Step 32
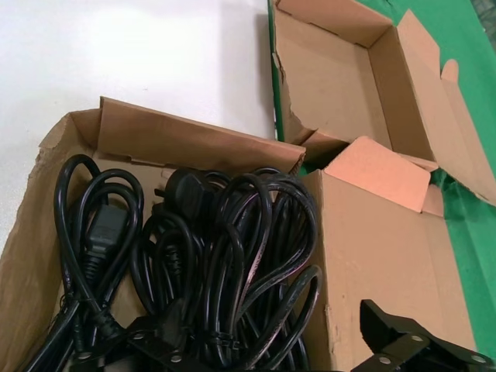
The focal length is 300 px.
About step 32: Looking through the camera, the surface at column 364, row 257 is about twenty-nine centimetres away.
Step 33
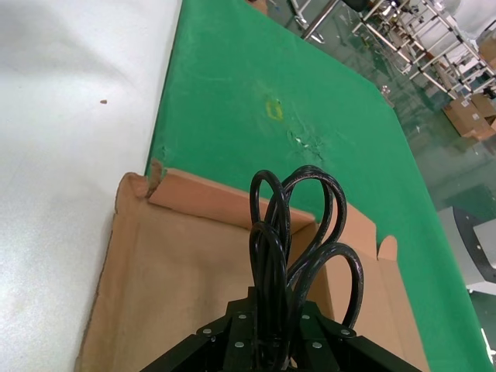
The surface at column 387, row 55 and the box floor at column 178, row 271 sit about four hundred sixty-seven centimetres from each other.
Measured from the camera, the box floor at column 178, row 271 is twenty-seven centimetres away.
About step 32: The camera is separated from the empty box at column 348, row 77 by forty-three centimetres.
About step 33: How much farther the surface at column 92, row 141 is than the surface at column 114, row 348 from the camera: eight centimetres.
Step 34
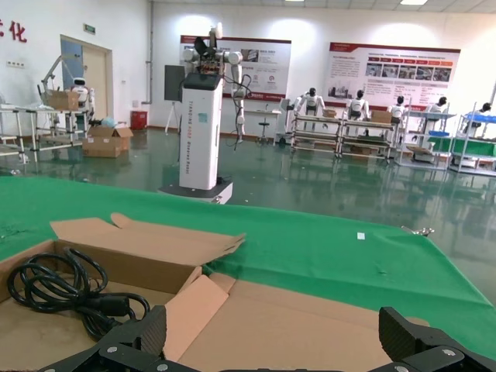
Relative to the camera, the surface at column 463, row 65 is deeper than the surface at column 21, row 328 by five hundred thirty-seven centimetres.
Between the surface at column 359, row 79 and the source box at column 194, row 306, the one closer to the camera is the source box at column 194, row 306.
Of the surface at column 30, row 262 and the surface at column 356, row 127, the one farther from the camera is the surface at column 356, row 127.
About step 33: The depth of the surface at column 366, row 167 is fifty-seven centimetres.
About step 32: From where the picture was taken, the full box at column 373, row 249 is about thirty-one centimetres away.
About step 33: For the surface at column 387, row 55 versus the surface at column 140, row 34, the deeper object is the surface at column 387, row 55.
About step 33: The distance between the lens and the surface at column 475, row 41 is four hundred five centimetres.
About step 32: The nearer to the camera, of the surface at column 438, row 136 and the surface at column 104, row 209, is the surface at column 104, row 209.
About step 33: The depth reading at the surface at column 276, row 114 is forty-nine centimetres.
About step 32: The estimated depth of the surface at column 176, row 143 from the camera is twenty-five centimetres.
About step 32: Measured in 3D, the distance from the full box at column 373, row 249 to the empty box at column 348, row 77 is twenty-five centimetres.
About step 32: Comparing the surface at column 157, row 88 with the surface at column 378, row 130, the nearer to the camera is the surface at column 157, row 88.
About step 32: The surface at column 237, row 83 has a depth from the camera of thirty-five centimetres.
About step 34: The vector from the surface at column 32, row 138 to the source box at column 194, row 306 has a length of five hundred forty-one centimetres.
